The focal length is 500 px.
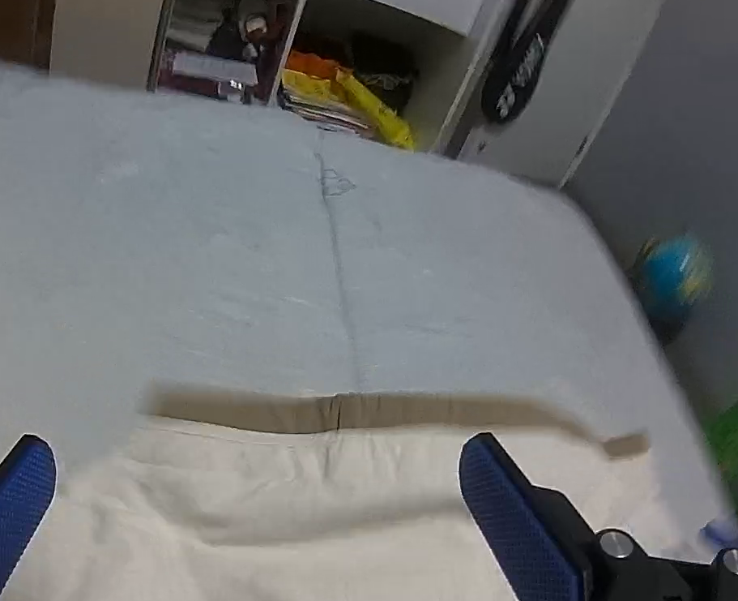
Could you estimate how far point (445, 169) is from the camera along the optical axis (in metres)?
0.878

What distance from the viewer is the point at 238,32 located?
4.880 feet

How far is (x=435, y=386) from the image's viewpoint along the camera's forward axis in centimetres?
46.5

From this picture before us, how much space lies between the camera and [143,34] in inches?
45.11

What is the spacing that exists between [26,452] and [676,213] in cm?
221.2

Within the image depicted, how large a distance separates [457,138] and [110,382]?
5.848 feet

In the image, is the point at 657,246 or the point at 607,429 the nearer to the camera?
the point at 607,429

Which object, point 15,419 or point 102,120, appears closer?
point 15,419

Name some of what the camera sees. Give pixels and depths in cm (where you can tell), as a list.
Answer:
- small globe (673,270): 142.8 cm
- pale blue bed (114,256): 43.5 cm
- cream jacket (300,590): 25.8 cm
- tan lining strip (381,408)

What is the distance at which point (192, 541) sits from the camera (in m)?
0.249

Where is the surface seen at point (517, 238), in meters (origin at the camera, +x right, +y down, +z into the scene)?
(0.244, -0.098, 0.789)

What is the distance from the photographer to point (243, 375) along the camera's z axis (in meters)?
0.395

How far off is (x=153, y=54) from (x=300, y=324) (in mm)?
1160

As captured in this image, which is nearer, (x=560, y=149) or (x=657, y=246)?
(x=657, y=246)

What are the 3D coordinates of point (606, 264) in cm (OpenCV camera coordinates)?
(46.6, -6.9, 89.4)

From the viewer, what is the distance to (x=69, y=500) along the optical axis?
0.771 ft

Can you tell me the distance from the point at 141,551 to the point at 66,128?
578 millimetres

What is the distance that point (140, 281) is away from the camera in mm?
426
